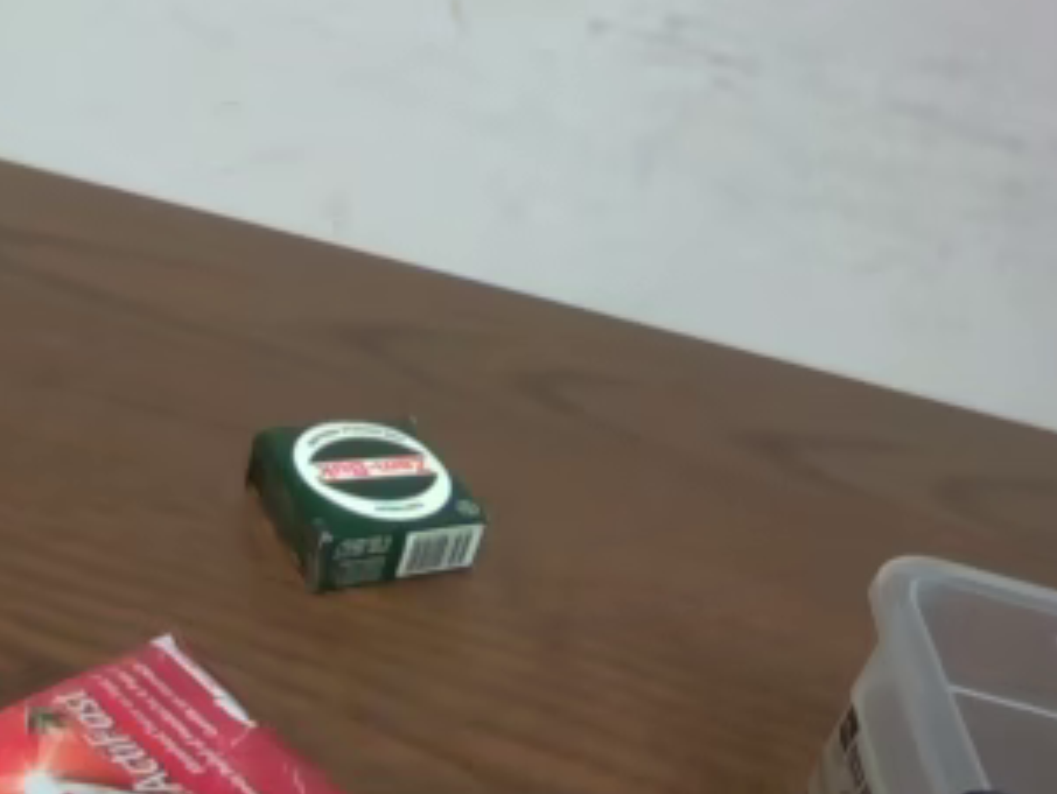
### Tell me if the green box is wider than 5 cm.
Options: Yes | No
Yes

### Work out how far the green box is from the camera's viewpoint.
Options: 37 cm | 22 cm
37 cm

